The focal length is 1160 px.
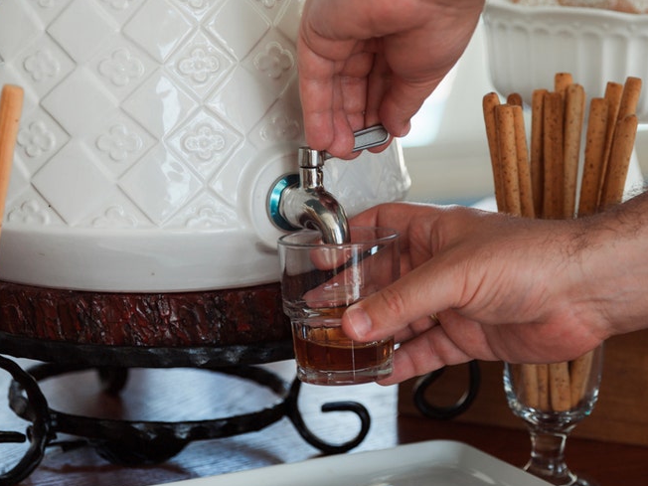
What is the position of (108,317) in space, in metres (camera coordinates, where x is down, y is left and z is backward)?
(0.06, 0.17, -0.92)

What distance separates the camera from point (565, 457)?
40.9 inches

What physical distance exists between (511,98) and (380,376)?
286mm

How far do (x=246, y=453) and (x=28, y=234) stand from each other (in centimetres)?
29

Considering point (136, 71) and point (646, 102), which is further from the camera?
point (646, 102)

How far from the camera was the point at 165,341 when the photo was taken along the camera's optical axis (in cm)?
92

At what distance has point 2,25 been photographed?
0.93m

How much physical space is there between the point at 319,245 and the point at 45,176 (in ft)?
0.80

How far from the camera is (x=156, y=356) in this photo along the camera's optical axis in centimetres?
91

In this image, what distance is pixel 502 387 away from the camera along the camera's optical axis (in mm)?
1109

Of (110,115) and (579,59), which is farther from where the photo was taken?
(579,59)

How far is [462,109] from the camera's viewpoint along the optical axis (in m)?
4.60

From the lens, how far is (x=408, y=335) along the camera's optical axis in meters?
1.02

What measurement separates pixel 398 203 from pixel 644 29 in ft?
1.02

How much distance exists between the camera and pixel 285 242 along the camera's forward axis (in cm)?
83

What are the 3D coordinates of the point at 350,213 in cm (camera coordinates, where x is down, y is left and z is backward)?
(-3, -2, -100)

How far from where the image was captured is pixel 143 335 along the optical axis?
92cm

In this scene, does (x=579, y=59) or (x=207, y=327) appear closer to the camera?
(x=207, y=327)

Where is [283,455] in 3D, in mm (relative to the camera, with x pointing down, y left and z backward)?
(193, 36, -1056)

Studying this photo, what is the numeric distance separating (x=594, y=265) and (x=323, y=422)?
0.37 metres

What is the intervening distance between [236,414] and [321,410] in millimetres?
85
